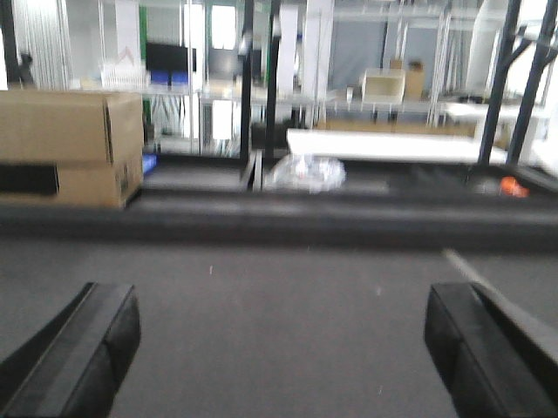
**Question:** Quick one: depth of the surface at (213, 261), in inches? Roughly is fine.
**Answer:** 34

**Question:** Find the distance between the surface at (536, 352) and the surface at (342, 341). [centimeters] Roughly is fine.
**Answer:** 58

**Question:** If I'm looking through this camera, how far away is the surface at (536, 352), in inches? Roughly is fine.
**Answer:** 3

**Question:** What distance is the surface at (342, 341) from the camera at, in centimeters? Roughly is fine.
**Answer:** 63

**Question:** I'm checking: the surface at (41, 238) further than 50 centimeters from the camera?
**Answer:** Yes.

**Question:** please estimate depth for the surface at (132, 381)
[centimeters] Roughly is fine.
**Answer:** 55

